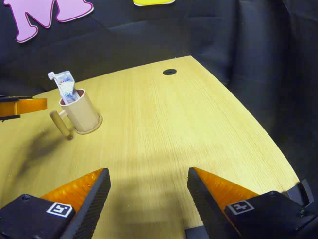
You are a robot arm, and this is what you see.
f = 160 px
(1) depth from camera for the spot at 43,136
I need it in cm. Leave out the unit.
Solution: 41.2
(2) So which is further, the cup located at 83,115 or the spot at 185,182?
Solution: cup located at 83,115
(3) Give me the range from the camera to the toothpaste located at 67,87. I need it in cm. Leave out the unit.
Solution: 33.7
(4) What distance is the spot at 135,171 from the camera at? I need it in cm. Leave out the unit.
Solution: 29.6
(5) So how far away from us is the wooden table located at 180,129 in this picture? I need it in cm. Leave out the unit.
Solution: 36.4
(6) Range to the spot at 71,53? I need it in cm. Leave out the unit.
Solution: 52.8
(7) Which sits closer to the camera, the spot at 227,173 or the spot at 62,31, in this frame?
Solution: spot at 227,173
